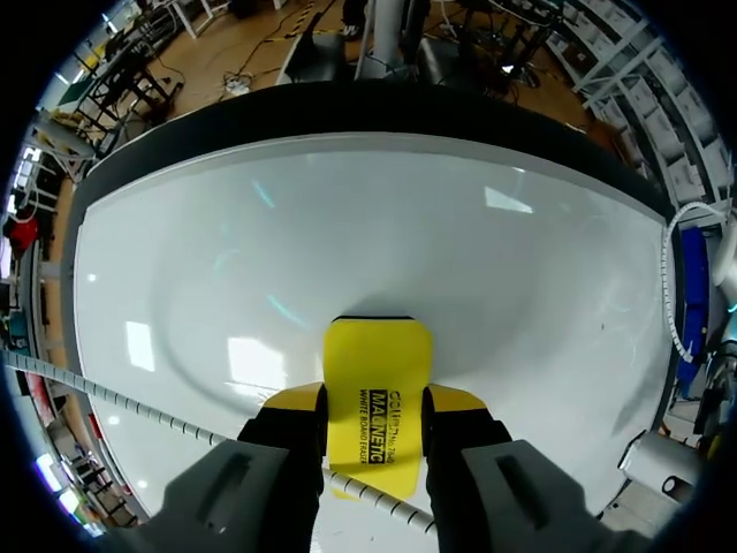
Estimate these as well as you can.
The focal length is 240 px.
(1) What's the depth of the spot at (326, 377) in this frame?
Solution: approx. 0.098 meters
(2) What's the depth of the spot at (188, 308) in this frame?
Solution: approx. 0.127 meters
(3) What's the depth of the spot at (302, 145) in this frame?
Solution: approx. 0.135 meters
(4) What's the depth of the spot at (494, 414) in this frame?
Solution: approx. 0.131 meters
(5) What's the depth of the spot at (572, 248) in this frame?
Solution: approx. 0.139 meters
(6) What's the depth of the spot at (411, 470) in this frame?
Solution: approx. 0.092 meters
